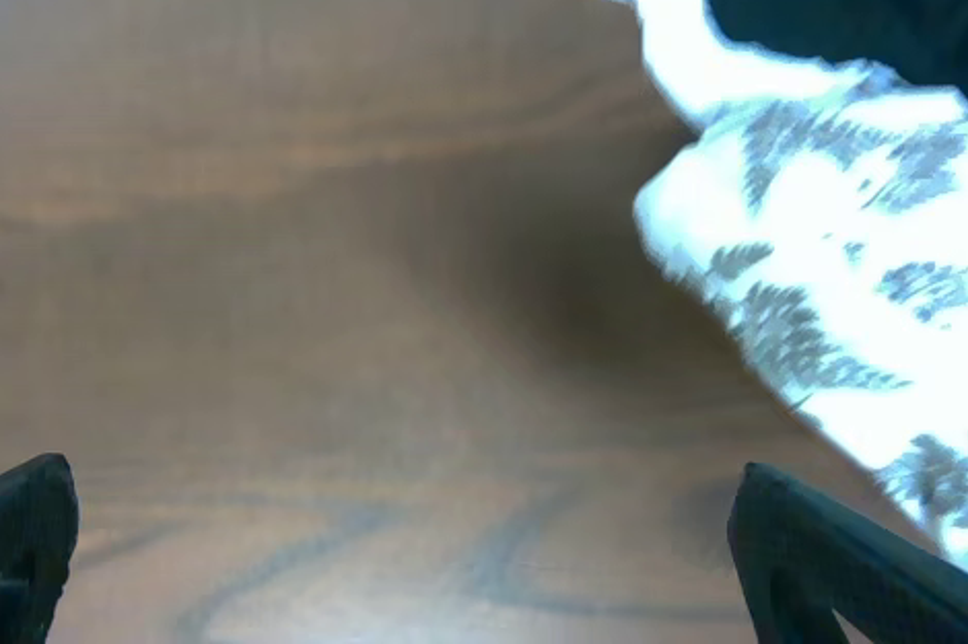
Q: In the direction the gripper is pointing, how far off is the cloth near (x=853, y=215), in cm?
A: 19.5cm
Q: Gripper needs to go left or right to reach the cloth near (x=853, y=215)?
A: right
